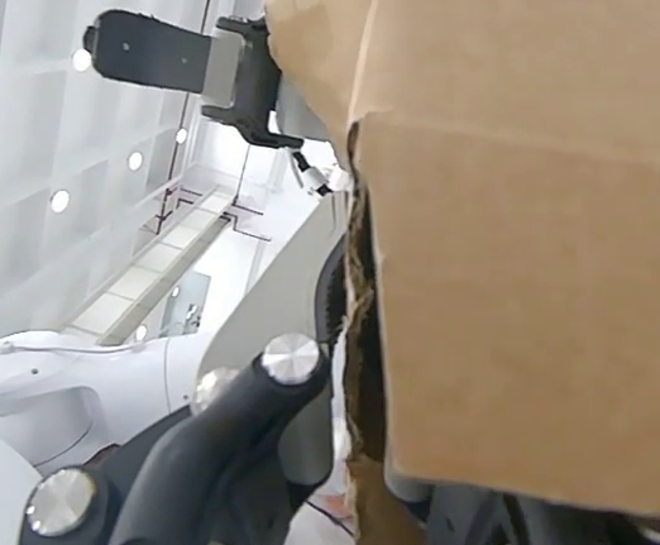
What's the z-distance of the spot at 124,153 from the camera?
6.24 m.
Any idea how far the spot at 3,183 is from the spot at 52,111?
0.72 m.
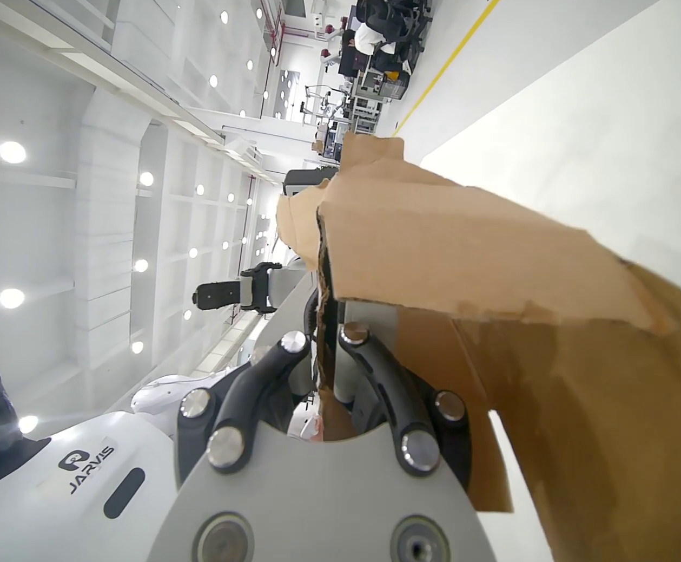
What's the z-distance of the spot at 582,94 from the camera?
0.22 m.
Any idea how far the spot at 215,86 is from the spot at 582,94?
6.08 m.
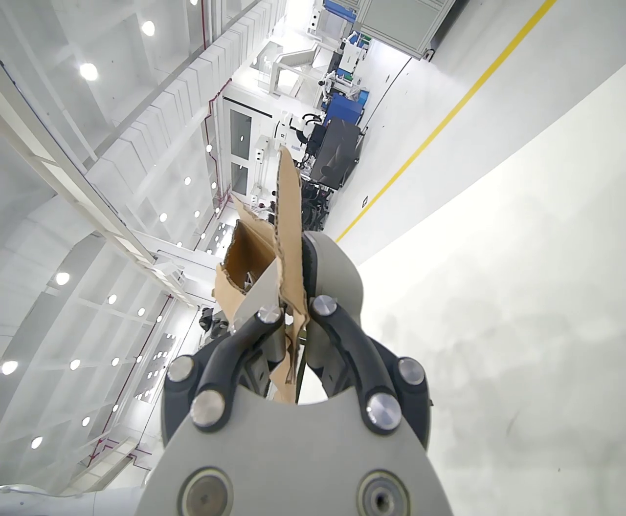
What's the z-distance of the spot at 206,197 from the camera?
6.24 m.
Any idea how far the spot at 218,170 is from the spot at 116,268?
3.28 m.
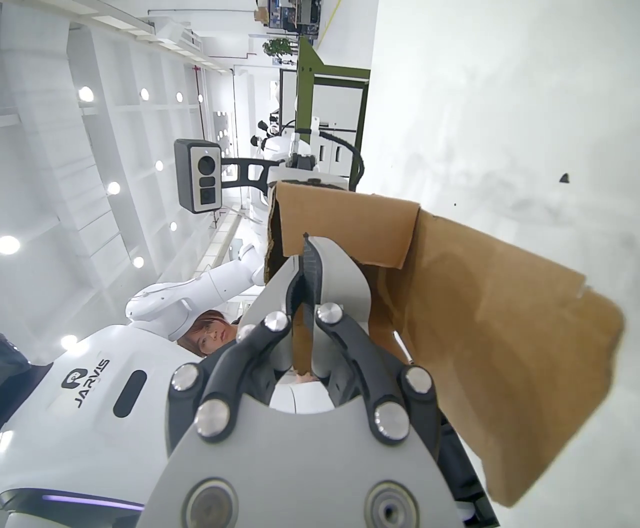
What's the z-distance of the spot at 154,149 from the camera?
4.50 m.
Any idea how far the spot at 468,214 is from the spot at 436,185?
0.07 m.
